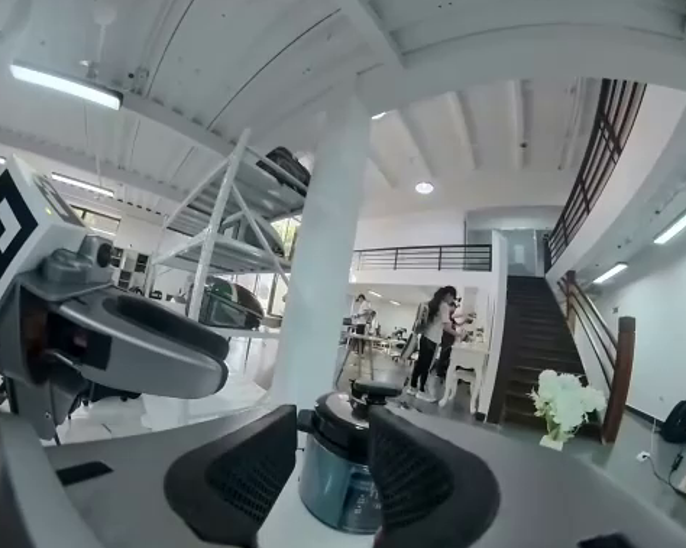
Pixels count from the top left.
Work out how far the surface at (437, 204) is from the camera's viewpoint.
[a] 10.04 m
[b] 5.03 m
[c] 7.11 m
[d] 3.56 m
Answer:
c
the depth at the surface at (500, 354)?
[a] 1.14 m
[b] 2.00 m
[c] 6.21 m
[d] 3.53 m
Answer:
b
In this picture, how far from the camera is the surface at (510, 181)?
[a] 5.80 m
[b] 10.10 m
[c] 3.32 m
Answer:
a
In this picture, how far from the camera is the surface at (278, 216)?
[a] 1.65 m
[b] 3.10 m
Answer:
a
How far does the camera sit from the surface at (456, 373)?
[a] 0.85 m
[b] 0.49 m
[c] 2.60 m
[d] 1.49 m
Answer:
c
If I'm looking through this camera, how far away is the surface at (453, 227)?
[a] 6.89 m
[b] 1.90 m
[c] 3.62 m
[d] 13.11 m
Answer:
a
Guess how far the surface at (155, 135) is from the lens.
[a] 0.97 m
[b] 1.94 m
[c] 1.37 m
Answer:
b
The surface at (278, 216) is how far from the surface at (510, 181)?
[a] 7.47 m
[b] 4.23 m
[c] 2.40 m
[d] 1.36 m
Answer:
a
